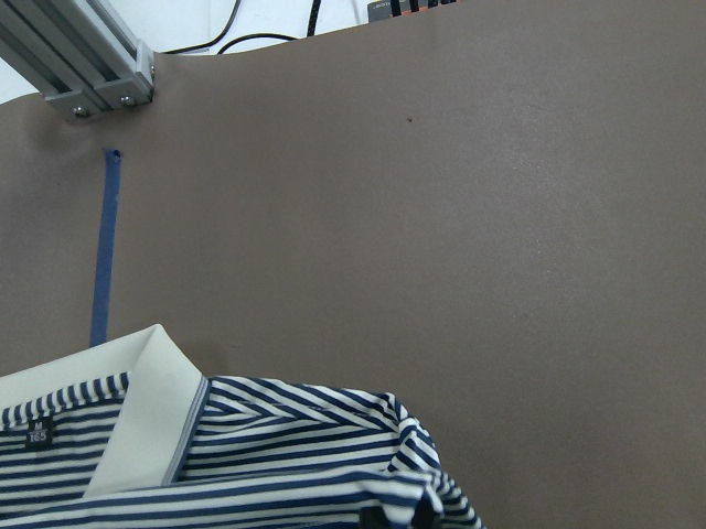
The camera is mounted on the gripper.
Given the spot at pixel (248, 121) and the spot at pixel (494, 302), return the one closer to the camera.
spot at pixel (494, 302)
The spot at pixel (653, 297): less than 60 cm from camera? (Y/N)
Y
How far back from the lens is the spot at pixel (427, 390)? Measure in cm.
23.9
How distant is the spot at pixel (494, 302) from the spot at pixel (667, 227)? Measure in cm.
9.1
